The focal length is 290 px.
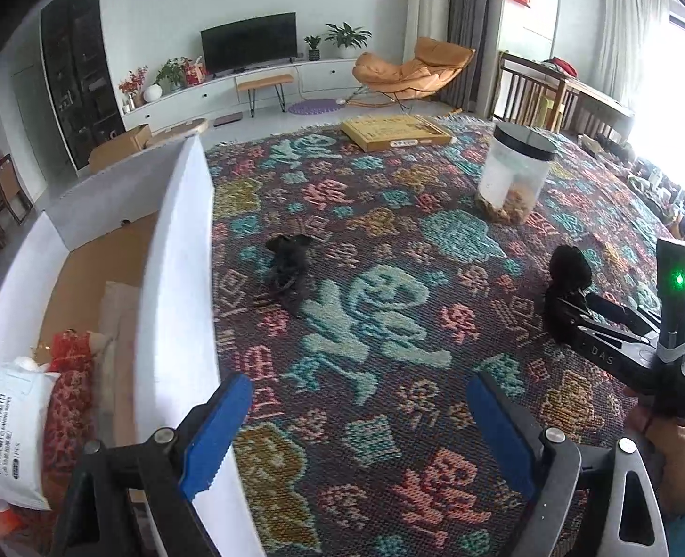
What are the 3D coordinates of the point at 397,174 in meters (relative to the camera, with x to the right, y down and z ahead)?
(0.082, -0.161, 0.420)

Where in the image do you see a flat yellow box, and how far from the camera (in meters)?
[395,131], 0.488 meters

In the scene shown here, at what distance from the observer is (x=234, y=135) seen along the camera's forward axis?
1.957 m

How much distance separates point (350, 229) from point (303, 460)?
24.5cm

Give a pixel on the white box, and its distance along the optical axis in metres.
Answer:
(178,272), 0.193 metres

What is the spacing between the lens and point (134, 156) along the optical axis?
1.010 ft

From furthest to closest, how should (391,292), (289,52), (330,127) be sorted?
(289,52) > (330,127) > (391,292)

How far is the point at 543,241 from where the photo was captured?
0.320m

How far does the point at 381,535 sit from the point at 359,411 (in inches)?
3.87

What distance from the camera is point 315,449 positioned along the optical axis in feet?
0.600

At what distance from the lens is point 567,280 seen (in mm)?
228

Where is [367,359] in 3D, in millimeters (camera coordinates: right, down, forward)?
(20, 66, 230)

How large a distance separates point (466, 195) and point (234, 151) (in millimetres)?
428

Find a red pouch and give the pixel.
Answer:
(68,394)

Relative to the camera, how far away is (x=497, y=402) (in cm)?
8.0

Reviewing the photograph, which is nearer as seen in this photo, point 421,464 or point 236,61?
point 421,464

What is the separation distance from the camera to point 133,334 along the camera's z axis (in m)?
0.191

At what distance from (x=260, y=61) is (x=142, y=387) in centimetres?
304.0

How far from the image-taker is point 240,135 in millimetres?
1945

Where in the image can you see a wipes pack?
(9,433)
